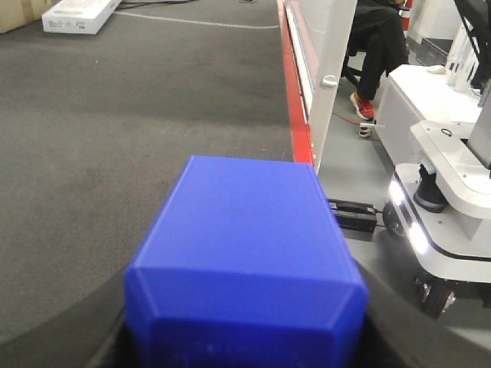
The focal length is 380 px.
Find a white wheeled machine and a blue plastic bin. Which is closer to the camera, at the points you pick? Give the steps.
White wheeled machine: pixel (449, 200), depth ≈ 109.0 cm
Blue plastic bin: pixel (245, 245), depth ≈ 8.4 cm
Compare the depths: 8.4 < 109.0
Closer to the camera: blue plastic bin
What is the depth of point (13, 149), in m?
0.571
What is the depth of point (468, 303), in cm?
129.1
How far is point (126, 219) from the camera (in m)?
0.462
